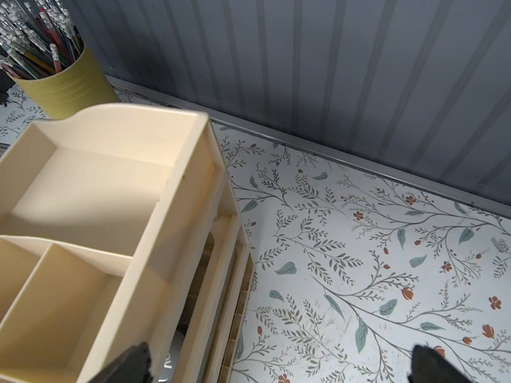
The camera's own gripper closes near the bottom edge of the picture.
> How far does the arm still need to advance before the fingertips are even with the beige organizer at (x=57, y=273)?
7.5 centimetres.
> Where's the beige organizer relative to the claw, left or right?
Left.
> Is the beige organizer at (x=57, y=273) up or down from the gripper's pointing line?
Down.
